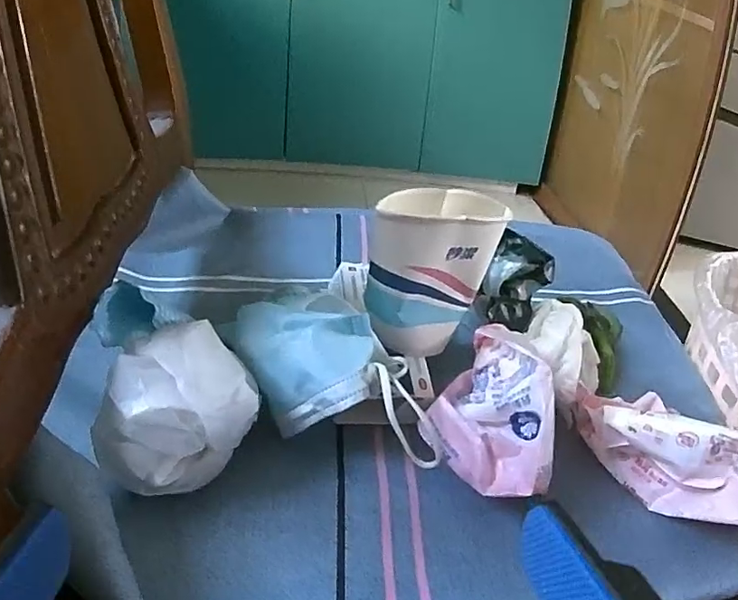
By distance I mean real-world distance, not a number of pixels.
Let me check the distance from the point at <2, 100> to the point at <8, 564>. Tell me briefly.
Just about 18.9 cm.
From the camera's viewpoint, is the point at <177, 432> closer in than the point at <631, 21>?
Yep
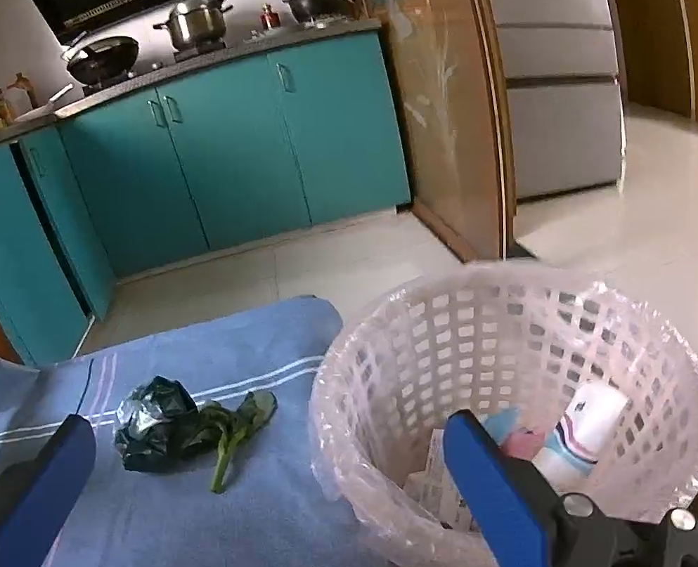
Let me check the distance from the point at <52, 194> to the point at <251, 244>. Tell me briefly.
Just about 80.3 cm.
From the camera's viewpoint, is the point at <251, 244> closer in than the point at <265, 534>?
Nope
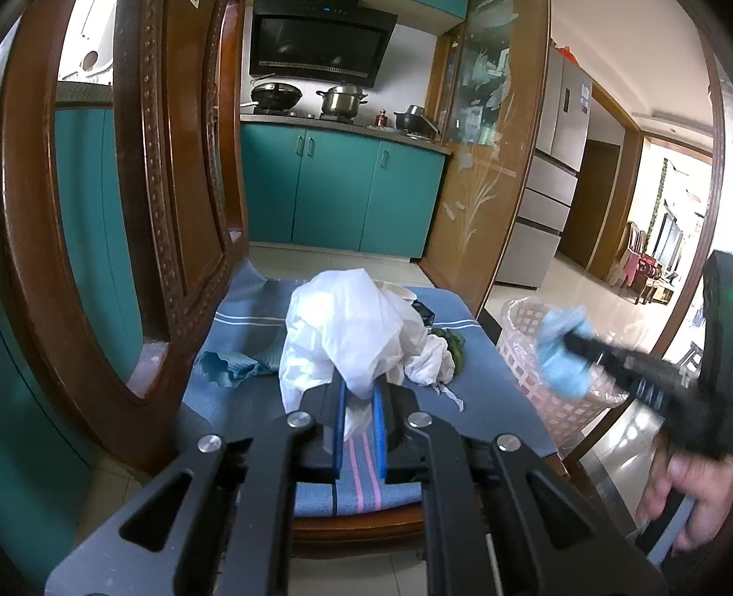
Let me check the distance from the point at <164, 453> to the point at <442, 400>. Tell me briefly.
Just about 29.6 cm.
From the camera's viewpoint, is the point at <245, 511> closer in than the point at <186, 129>?
Yep
